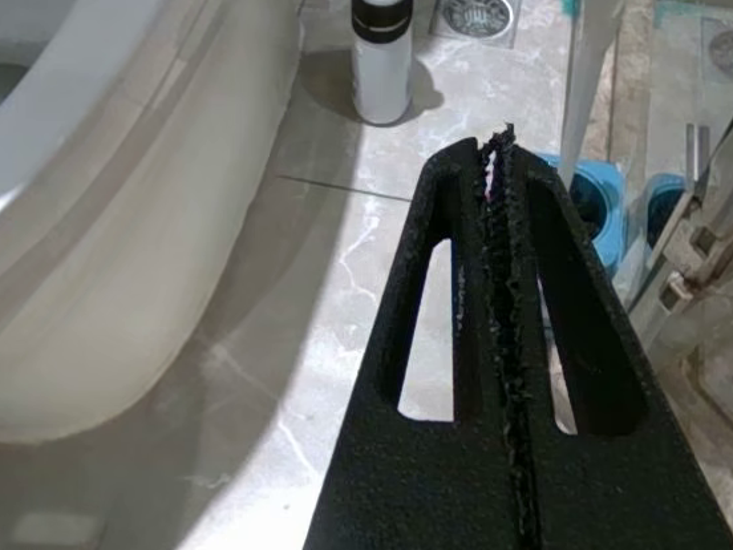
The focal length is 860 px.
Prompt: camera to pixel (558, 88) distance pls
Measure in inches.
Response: 36.5 in

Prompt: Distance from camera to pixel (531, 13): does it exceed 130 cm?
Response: no

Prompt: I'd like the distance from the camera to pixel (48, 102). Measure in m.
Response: 0.415 m

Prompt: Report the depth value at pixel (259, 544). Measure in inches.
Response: 27.1 in

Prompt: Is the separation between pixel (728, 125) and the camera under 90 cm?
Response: yes

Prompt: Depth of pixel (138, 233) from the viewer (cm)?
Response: 63.3 cm

